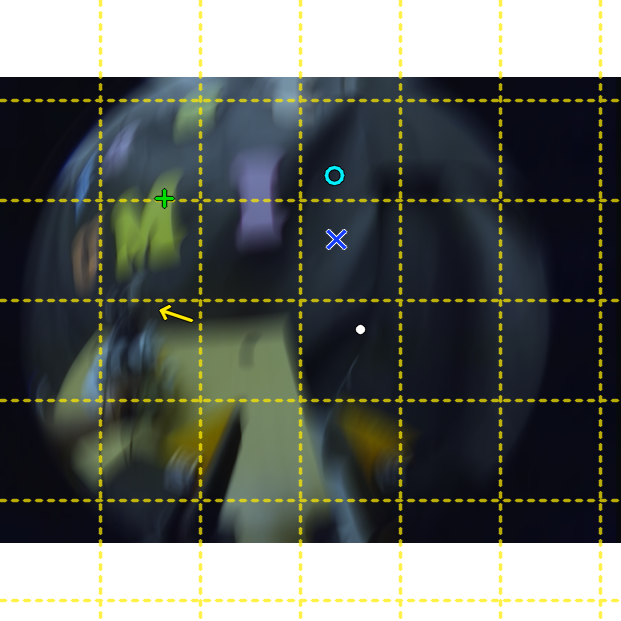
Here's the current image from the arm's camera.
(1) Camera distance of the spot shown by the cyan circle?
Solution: approximately 687 mm
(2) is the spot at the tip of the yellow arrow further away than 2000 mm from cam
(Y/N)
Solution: N
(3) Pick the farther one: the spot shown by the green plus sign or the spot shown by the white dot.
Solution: the spot shown by the white dot
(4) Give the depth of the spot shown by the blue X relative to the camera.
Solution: approximately 793 mm
